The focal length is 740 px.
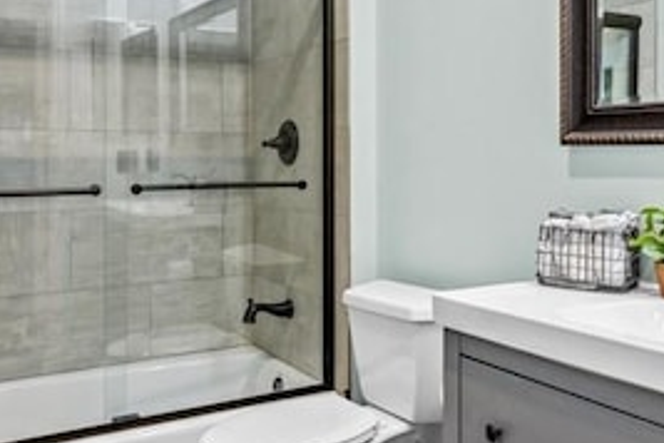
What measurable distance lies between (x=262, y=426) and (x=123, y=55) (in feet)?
4.35

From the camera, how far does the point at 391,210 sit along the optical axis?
247 cm

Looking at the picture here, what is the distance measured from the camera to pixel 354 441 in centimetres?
180

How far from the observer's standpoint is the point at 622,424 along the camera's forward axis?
44.1 inches

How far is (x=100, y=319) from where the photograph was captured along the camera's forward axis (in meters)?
2.53

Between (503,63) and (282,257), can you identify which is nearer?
(503,63)

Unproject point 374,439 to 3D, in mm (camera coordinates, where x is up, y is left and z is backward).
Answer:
(-538, -109, -1876)

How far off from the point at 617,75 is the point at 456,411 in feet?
2.74

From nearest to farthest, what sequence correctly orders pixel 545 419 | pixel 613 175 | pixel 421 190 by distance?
pixel 545 419 < pixel 613 175 < pixel 421 190

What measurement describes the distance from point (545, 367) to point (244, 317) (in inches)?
63.0

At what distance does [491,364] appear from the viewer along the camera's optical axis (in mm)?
1368

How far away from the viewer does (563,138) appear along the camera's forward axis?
1770 millimetres

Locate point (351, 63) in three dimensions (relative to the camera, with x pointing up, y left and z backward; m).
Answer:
(0.54, -0.07, -2.47)

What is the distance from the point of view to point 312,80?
258 centimetres

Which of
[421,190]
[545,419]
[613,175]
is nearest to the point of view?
[545,419]

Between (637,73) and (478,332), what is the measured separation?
711mm

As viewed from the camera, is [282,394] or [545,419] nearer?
[545,419]

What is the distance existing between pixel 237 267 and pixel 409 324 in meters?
0.95

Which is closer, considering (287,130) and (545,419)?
(545,419)

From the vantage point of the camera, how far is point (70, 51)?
7.88ft

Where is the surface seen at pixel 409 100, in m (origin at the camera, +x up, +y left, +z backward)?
(0.39, -0.25, -2.35)

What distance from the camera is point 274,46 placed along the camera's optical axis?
261 cm

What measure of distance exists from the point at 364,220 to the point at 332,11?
74 cm
